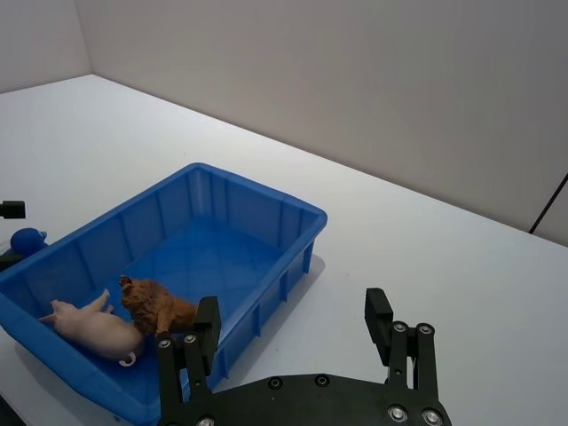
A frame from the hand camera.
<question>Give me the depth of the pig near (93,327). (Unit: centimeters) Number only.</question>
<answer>27.8</answer>
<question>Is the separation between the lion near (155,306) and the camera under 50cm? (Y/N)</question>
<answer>Y</answer>
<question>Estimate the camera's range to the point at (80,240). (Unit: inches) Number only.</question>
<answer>12.2</answer>
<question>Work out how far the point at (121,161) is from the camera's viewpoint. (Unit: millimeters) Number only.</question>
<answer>550</answer>
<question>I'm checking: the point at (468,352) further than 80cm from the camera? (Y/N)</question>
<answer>N</answer>
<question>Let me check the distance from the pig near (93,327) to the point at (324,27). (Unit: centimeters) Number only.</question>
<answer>47.7</answer>
